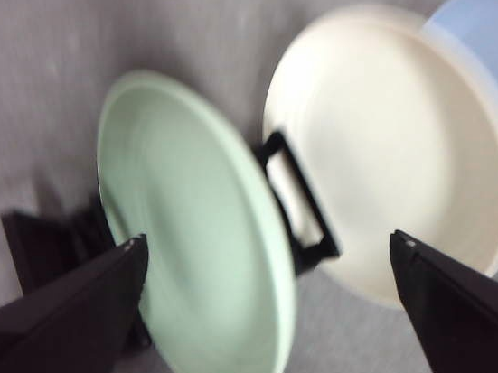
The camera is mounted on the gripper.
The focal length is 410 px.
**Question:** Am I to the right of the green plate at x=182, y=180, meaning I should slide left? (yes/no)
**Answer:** Yes

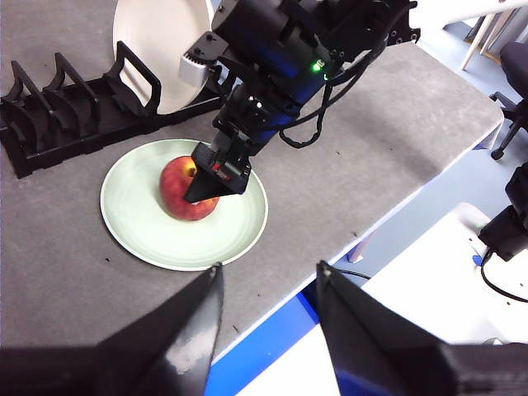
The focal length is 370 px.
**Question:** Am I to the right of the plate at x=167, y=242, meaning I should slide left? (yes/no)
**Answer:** Yes

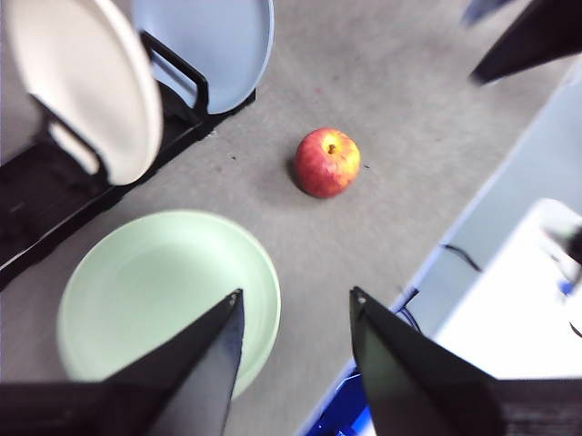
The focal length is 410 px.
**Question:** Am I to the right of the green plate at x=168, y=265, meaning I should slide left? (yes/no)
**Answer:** Yes

